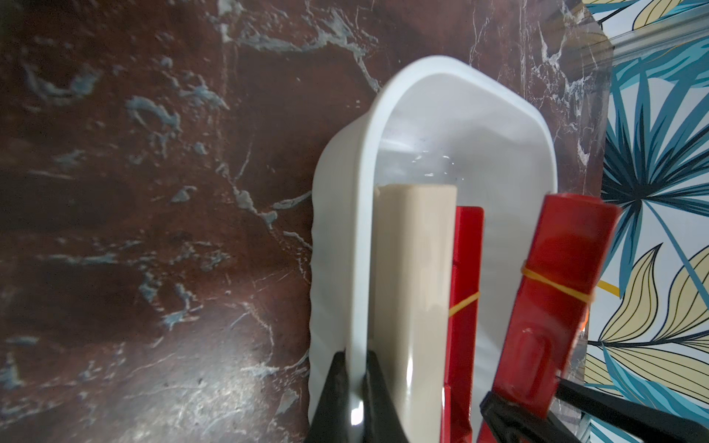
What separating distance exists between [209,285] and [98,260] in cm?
3.9

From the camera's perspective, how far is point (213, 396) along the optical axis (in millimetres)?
117

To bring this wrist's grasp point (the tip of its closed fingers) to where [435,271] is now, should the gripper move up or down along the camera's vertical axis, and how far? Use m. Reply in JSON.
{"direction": "up", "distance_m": 0.034}

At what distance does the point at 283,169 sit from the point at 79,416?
12.0 centimetres

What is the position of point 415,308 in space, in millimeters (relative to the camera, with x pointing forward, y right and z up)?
(84, 21, -28)

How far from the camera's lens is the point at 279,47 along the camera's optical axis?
12.2 cm

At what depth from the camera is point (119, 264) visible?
0.095 m

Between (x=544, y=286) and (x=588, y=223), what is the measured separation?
3.0 cm

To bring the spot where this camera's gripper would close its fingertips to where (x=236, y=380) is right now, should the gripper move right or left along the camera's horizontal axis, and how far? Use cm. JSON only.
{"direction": "left", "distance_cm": 5.8}

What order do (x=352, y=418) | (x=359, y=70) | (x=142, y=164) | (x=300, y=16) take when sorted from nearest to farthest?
1. (x=352, y=418)
2. (x=142, y=164)
3. (x=300, y=16)
4. (x=359, y=70)

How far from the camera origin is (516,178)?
0.178 metres

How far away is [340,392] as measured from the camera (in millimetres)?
72

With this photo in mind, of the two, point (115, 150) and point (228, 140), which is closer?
point (115, 150)

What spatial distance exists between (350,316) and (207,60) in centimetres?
11.4

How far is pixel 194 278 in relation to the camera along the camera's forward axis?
0.109 m

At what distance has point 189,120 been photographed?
0.341 ft

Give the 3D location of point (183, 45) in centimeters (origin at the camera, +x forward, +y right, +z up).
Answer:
(10.1, -6.9, 6.7)

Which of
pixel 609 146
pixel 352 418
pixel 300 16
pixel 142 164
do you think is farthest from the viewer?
pixel 609 146

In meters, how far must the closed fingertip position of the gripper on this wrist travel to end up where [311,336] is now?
0.053

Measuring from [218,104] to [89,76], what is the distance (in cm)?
4.0

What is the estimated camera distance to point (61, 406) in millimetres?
89

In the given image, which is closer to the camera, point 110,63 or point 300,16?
point 110,63

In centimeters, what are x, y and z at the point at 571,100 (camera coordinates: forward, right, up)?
(35.0, 30.9, 16.0)

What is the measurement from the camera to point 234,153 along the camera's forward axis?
0.375 feet

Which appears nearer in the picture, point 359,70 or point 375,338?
point 375,338

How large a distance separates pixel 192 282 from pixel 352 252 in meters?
0.079

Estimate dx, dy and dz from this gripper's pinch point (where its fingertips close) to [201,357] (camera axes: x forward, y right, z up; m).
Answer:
(0.018, -0.069, -0.008)
